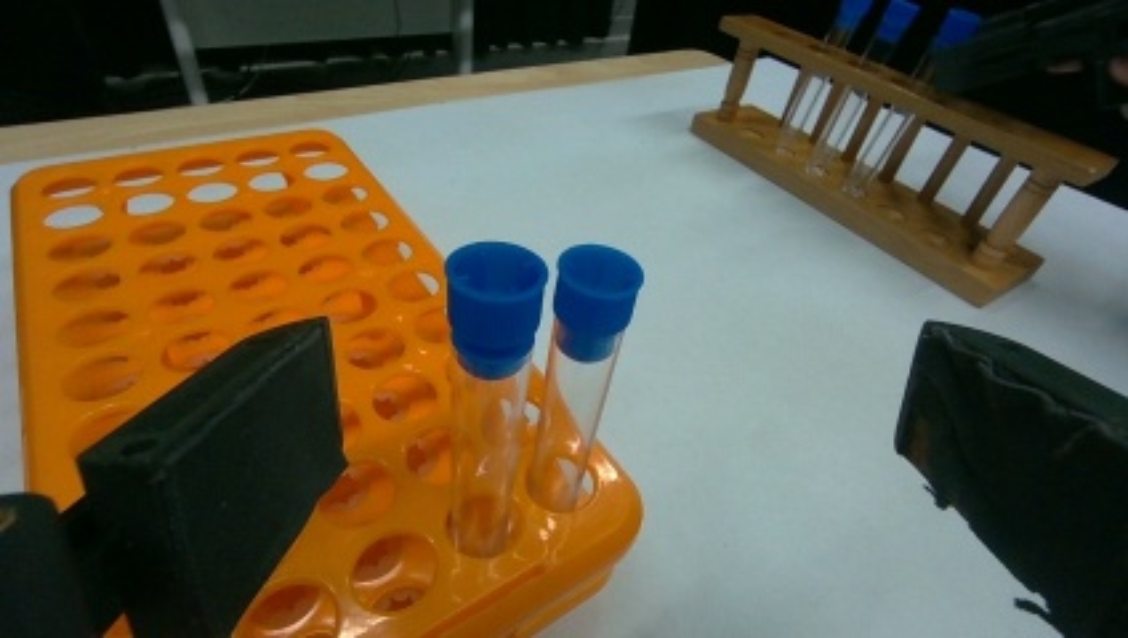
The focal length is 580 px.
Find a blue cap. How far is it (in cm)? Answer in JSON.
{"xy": [496, 272], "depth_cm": 9.5}
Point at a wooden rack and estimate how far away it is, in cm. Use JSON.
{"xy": [972, 259], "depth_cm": 33.0}
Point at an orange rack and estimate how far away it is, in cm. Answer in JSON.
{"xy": [192, 245], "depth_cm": 20.3}
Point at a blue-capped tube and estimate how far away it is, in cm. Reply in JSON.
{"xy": [597, 269], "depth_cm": 11.2}
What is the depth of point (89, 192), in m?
0.220
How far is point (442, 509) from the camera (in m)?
0.140
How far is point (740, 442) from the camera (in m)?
0.230
